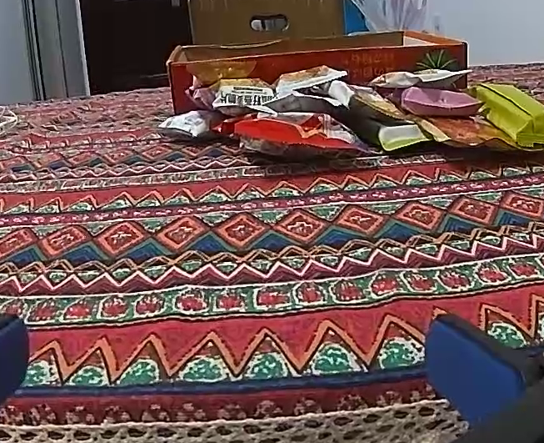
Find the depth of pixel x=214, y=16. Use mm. around 1490 mm
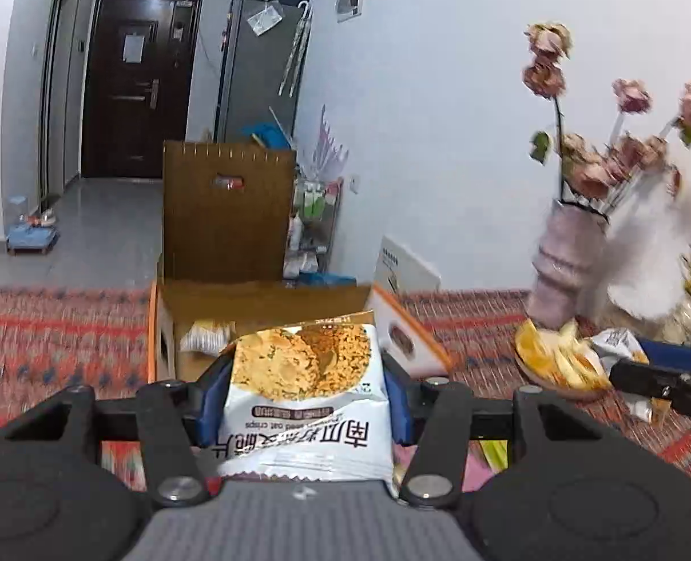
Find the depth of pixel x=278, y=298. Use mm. around 600 mm
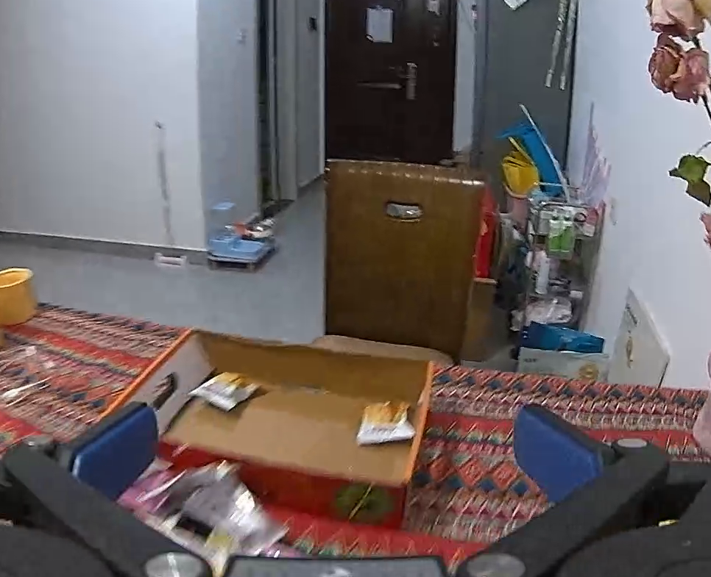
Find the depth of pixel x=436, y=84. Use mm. around 4550 mm
